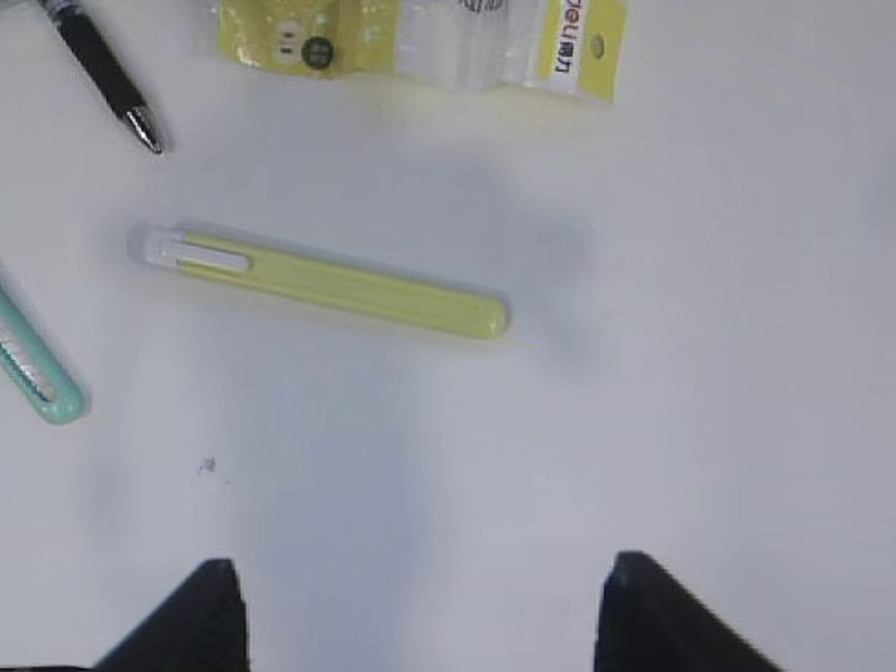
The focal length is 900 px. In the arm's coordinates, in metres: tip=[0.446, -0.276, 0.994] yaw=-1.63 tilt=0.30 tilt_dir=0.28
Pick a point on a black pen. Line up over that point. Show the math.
Black pen: pixel (109, 70)
Going straight down, the gripper lands at: (463, 384)
Error right in the image ≈ -0.125 m
Error up in the image ≈ 0.110 m
Image right, in the arm's axes = (cos(yaw), sin(yaw)) = (cos(-1.63), sin(-1.63)) = (-0.059, -0.998)
Image up, in the arm's axes = (-sin(yaw), cos(yaw)) = (0.998, -0.059)
Move = error right * image right + error up * image up = -0.125 * (-0.059, -0.998) + 0.110 * (0.998, -0.059) = (0.117, 0.118) m
Target = tip + move = (0.446, -0.276) + (0.117, 0.118) = (0.563, -0.158) m
Length of the move = sqrt(0.117^2 + 0.118^2) = 0.166 m
Lined up before the move (within 0.02 m)? 0.166 >= 0.02, so no
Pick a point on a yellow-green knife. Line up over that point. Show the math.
Yellow-green knife: pixel (250, 267)
Going straight down, the gripper lands at: (463, 384)
Error right in the image ≈ -0.075 m
Error up in the image ≈ 0.042 m
Image right, in the arm's axes = (cos(yaw), sin(yaw)) = (cos(-1.63), sin(-1.63)) = (-0.059, -0.998)
Image up, in the arm's axes = (-sin(yaw), cos(yaw)) = (0.998, -0.059)
Move = error right * image right + error up * image up = -0.075 * (-0.059, -0.998) + 0.042 * (0.998, -0.059) = (0.046, 0.072) m
Target = tip + move = (0.446, -0.276) + (0.046, 0.072) = (0.492, -0.204) m
Length of the move = sqrt(0.046^2 + 0.072^2) = 0.085 m
Lined up before the move (within 0.02 m)? 0.085 >= 0.02, so no
